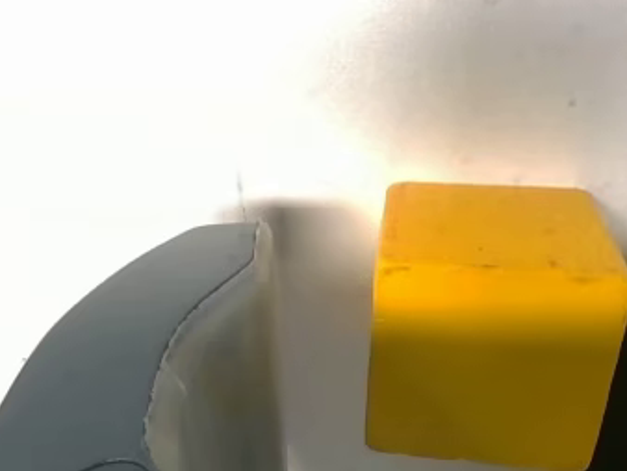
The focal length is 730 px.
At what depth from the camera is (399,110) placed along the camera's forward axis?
0.489ft

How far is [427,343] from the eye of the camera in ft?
0.402

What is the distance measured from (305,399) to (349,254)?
0.137 ft

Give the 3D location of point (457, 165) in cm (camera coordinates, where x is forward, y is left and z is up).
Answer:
(15.2, -2.9, 1.4)

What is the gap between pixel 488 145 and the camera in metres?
0.150

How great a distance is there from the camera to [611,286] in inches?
4.54

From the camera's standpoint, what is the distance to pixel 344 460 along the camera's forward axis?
0.186 meters

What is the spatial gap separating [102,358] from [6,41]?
9.6cm

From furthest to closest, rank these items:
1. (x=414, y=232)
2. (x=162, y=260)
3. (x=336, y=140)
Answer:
(x=336, y=140), (x=414, y=232), (x=162, y=260)

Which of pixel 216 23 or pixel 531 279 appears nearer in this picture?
pixel 531 279

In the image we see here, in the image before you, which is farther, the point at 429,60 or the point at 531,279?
the point at 429,60

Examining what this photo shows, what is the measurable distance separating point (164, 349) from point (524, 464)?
0.075m

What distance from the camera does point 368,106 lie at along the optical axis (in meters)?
0.150

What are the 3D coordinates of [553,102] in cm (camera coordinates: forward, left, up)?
(14.5, -4.6, 2.5)

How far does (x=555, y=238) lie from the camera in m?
0.129

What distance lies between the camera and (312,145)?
0.506ft

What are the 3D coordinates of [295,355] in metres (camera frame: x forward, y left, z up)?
(0.175, 0.004, -0.029)

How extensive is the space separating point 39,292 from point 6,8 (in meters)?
0.067

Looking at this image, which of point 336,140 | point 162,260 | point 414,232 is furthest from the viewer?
point 336,140

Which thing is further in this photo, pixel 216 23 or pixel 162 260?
pixel 216 23

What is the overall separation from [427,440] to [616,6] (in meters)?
0.085

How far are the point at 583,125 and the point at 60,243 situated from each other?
0.118 meters

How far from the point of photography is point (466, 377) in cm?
12.4
